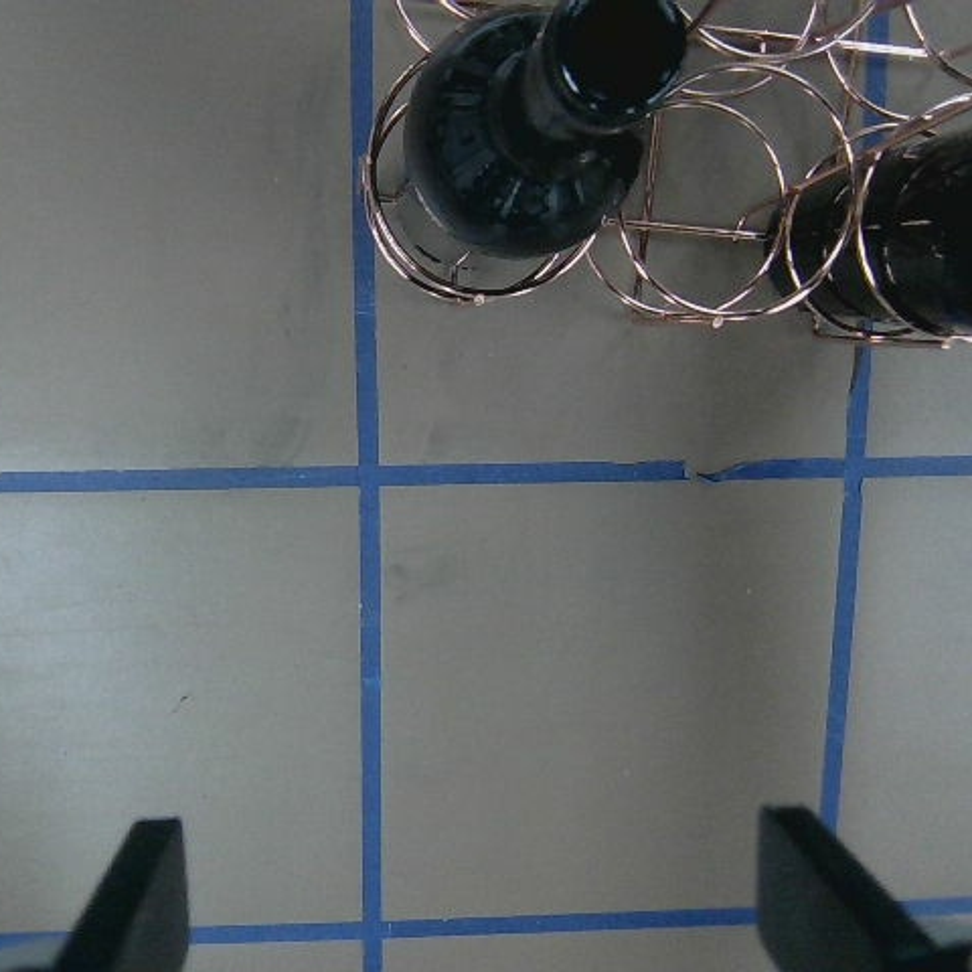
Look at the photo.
Tell me which way, left or right, the TCP should go for the basket located at x=697, y=203. right
Going 60 centimetres along the direction the fingers point: short of the basket located at x=697, y=203 still? Return a boolean. false
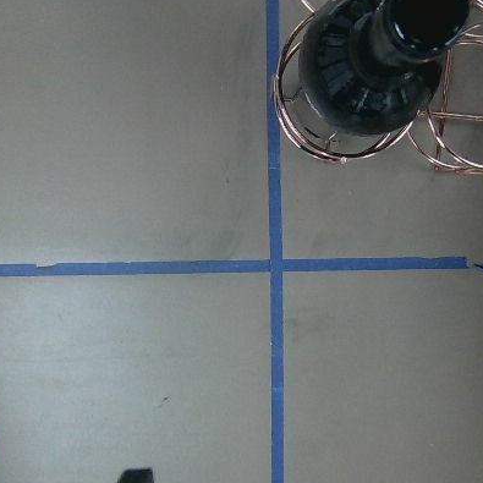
Tell me which way, left or right, the TCP should go for the basket located at x=473, y=132. right
Going 70 centimetres along the direction the fingers point: short of the basket located at x=473, y=132 still? Return a boolean. false
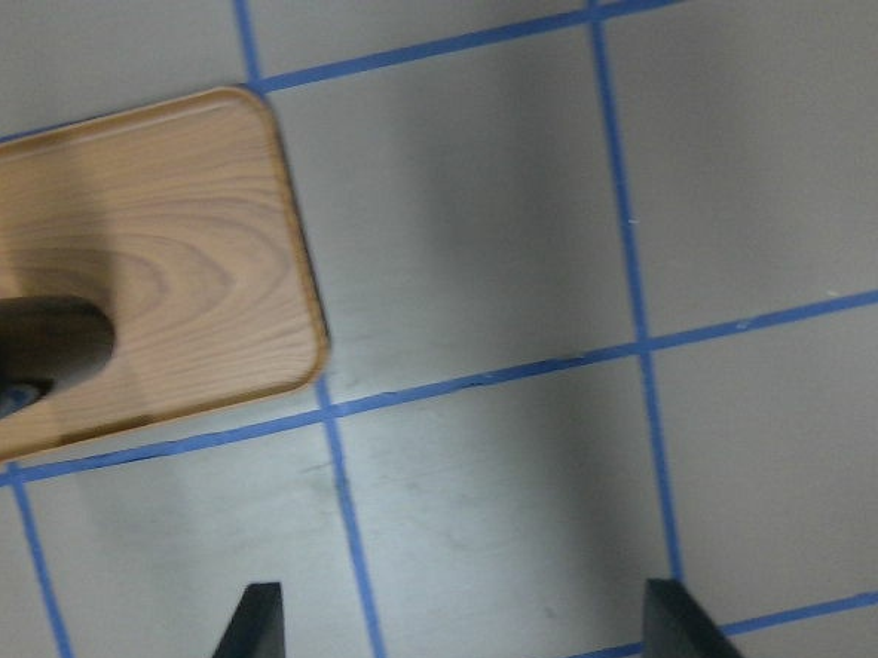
Tell me which way, left or right, the TCP should go for the tray located at x=149, y=253. left
Going 18 centimetres along the direction the fingers point: short of the tray located at x=149, y=253 still? Return a boolean. true
